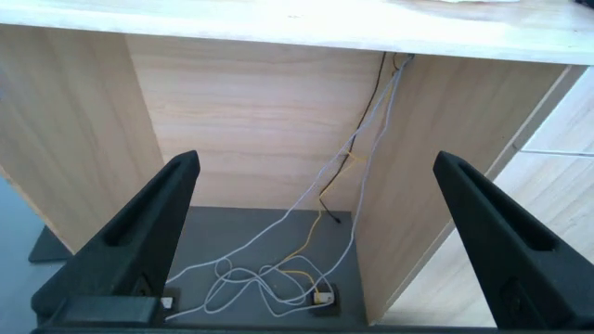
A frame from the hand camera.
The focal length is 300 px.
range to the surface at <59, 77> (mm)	600
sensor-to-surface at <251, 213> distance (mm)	1298
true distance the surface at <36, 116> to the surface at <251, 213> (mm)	842
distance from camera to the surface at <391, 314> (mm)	915
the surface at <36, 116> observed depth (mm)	548
